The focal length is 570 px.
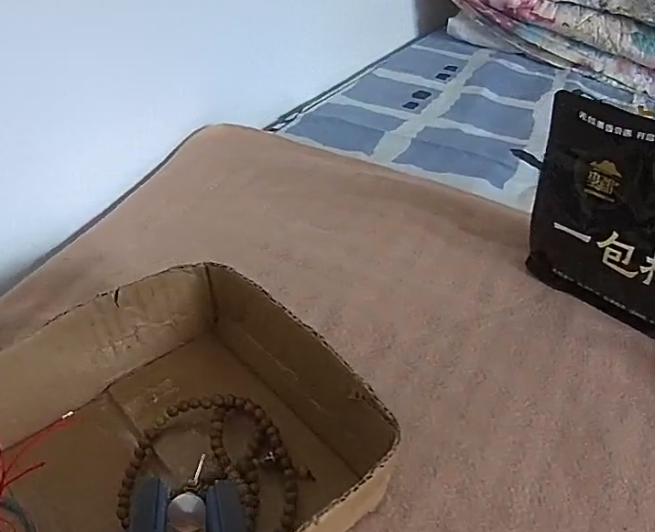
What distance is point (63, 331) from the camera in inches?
11.30

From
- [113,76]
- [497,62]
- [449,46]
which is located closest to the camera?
[113,76]

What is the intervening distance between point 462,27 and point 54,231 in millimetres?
868

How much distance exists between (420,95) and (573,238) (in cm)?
45.4

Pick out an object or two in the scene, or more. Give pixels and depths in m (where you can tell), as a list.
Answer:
- tan blanket (492,441): 0.312 m
- thin pin (187,509)

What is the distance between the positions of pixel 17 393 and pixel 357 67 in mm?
747

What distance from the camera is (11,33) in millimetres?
353

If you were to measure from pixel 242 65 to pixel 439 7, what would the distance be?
2.348 feet

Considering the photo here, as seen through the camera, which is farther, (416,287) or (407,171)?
(407,171)

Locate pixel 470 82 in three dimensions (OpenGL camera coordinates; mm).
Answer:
(234, 285, -833)

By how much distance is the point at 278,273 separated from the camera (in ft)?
1.375

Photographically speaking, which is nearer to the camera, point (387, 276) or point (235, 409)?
point (235, 409)

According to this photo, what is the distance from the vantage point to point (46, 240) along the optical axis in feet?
1.449

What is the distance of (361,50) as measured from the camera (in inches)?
34.23

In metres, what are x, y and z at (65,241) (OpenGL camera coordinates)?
(-0.229, 0.026, -0.461)

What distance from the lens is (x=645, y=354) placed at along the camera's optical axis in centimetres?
37.3

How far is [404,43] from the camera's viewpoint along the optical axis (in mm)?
1015

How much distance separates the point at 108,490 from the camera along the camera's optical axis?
0.265 meters
